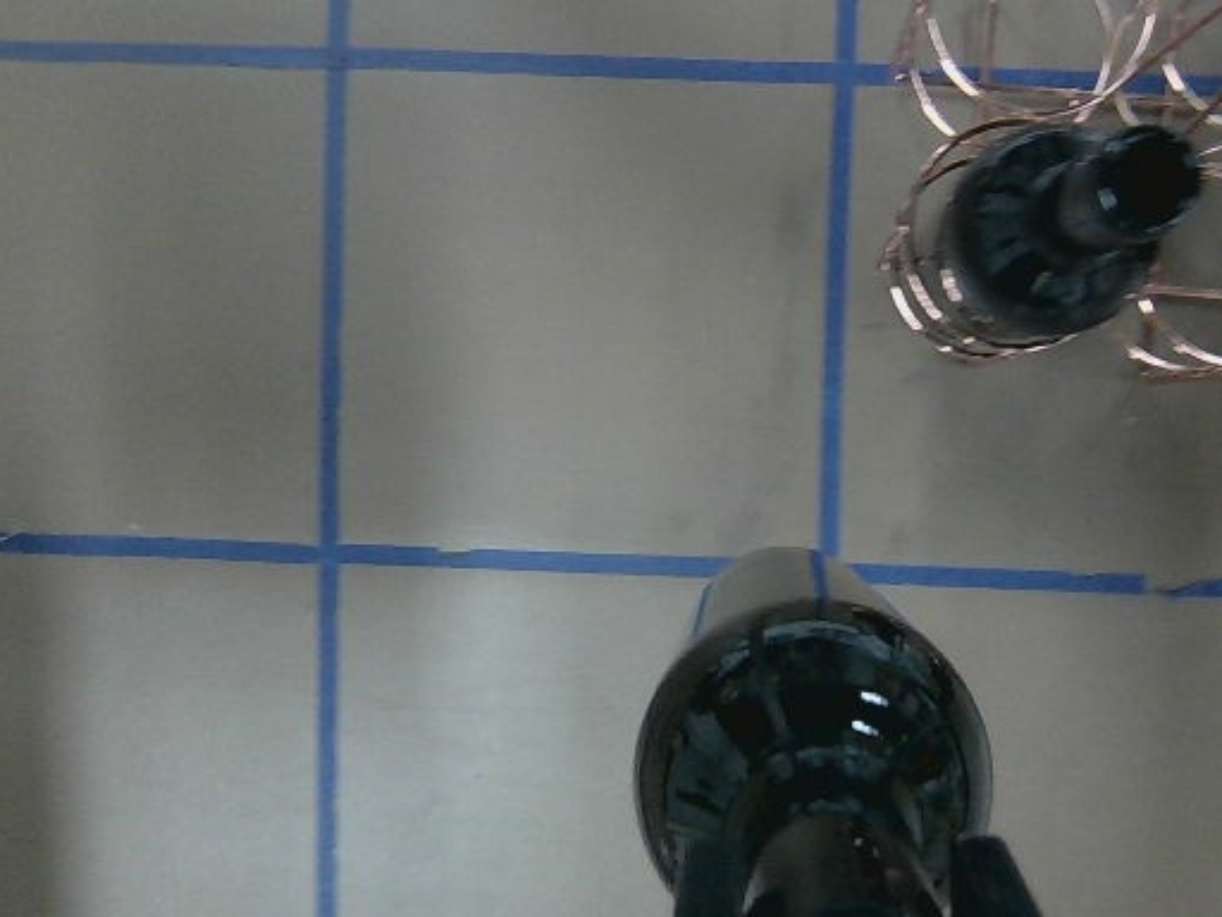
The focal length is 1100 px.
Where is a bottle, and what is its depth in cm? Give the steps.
Location: (1056, 220)
Endpoints: (1065, 129), (1075, 334)
Size in the image = √((1075 − 1065)² + (334 − 129)²) = 205 px
Physical size ≈ 6.7 cm
Distance = focal length × physical size / size in the image = 1100 × 6.7 / 205 = 36.0 cm
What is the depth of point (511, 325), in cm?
53.2
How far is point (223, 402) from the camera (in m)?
0.54
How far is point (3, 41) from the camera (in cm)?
52.8
